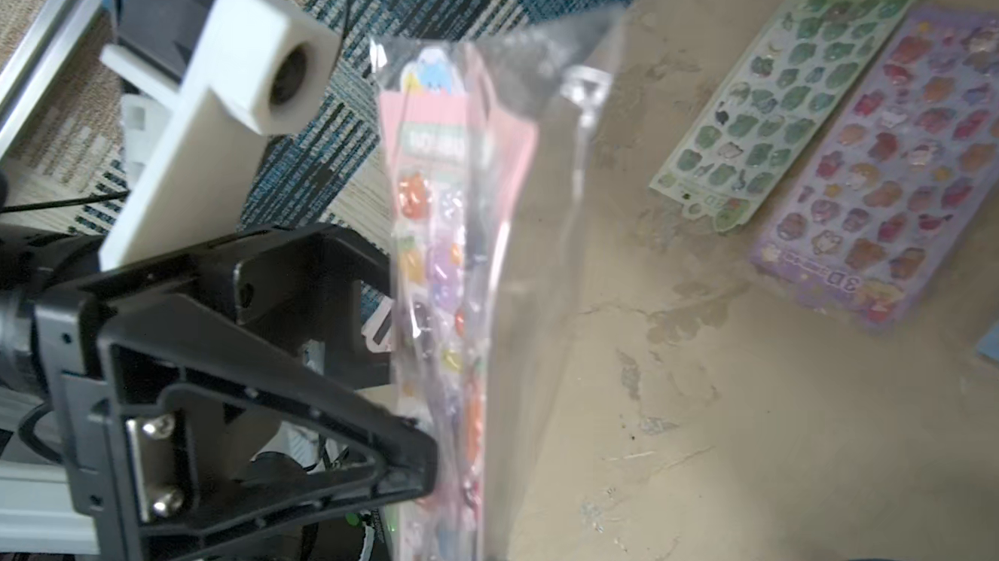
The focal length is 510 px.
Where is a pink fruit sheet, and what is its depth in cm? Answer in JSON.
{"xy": [957, 92], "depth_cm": 31.0}
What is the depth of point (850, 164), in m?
0.333
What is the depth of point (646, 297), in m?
0.398
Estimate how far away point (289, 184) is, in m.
0.608
